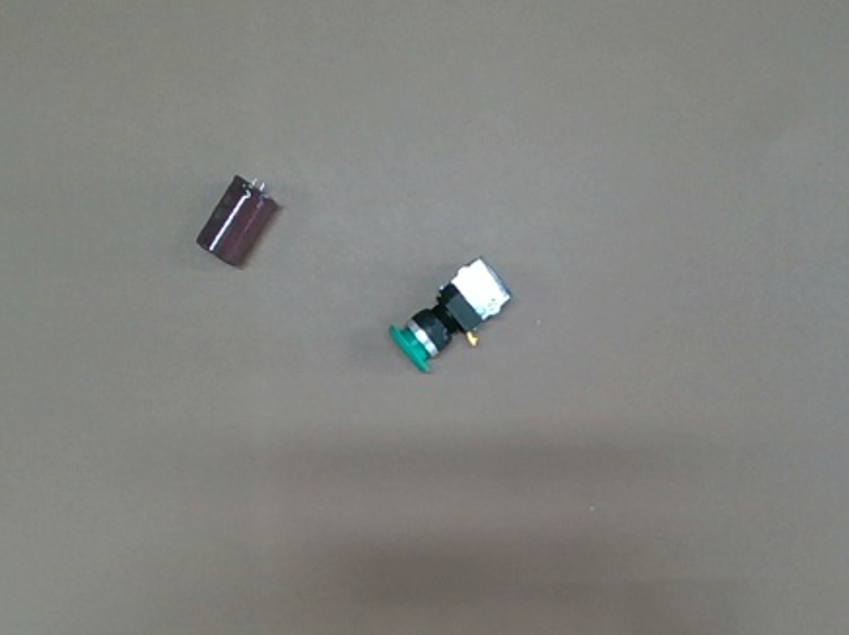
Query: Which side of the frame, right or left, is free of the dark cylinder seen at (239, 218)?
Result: Right.
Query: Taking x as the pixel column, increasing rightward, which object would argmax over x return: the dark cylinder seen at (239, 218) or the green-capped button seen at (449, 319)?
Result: The green-capped button.
